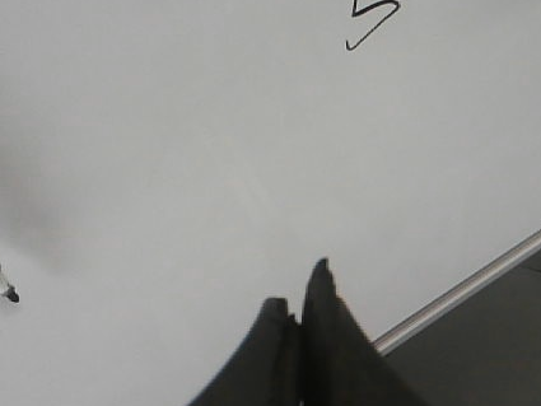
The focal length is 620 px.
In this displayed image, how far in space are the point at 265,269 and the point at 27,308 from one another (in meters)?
0.145

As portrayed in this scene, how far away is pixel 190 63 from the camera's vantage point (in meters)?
0.353

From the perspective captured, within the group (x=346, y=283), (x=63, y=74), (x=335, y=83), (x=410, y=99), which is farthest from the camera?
(x=346, y=283)

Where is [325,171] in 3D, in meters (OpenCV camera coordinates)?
(0.036, -0.021, 0.414)

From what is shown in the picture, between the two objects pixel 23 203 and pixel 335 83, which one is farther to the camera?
pixel 335 83

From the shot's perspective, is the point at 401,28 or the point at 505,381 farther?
the point at 505,381

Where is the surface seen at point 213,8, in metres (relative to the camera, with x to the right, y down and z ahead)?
(-0.032, -0.108, 0.348)

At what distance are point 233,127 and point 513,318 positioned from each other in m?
1.003

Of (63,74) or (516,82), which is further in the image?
(516,82)

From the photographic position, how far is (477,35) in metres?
0.427

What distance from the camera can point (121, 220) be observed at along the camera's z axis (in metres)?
0.368

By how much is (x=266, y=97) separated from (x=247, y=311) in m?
0.145

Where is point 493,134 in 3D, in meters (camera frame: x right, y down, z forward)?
(0.167, -0.052, 0.461)

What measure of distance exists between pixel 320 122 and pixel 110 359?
0.648ft

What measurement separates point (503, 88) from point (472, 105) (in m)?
0.029

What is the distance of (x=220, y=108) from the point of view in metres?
0.370

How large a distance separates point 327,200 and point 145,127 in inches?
5.25

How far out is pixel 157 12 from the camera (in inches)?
13.29

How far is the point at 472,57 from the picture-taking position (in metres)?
0.431

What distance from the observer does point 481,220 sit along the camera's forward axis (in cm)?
48.5

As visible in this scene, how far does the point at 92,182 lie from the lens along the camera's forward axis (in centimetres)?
35.4

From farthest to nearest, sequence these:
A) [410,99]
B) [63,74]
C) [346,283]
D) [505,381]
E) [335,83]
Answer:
[505,381] → [346,283] → [410,99] → [335,83] → [63,74]

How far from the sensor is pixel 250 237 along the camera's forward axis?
1.333 feet
